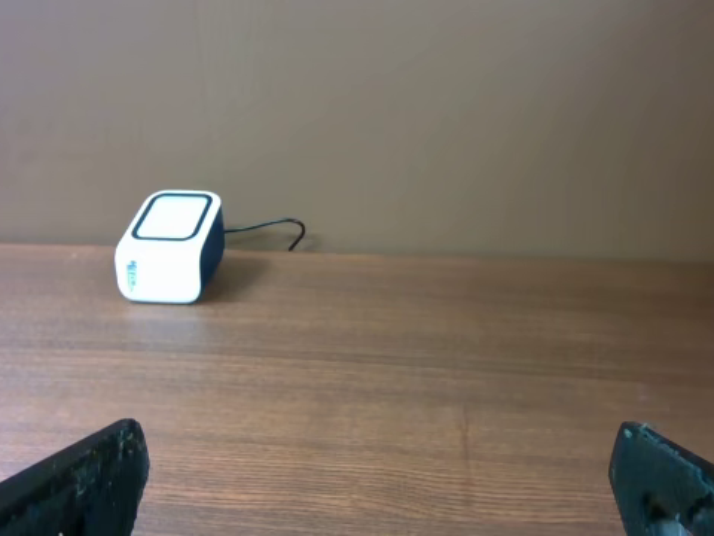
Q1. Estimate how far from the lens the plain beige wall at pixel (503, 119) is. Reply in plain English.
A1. It's 22.3 inches away.

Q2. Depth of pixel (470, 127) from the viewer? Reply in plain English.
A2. It's about 22.5 inches away.

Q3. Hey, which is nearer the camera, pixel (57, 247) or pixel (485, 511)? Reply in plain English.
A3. Should be pixel (485, 511).

